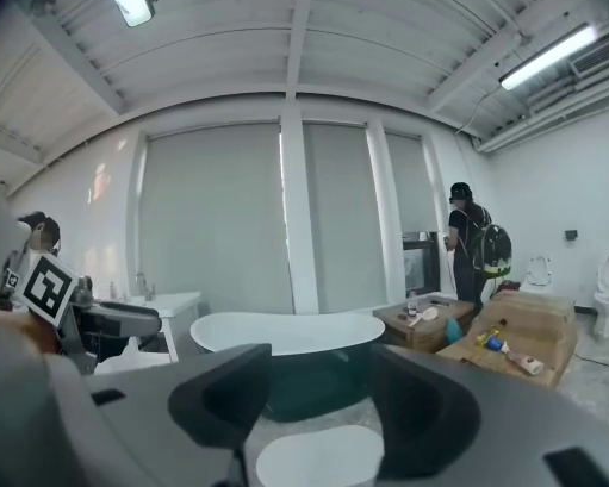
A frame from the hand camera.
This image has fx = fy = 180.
Prompt: I'm trying to tell which is farther from the camera, point (349,393) or point (278,204).
Response: Point (278,204).

Prompt: 1 m — is point (446,293) closer than that to the camera?
Response: No.

Prompt: Estimate how far point (278,204) lies from point (443,125) in the physical scene.
Response: Roughly 2.68 m.

Prompt: Point (443,125) — depth?
Response: Roughly 1.98 m.

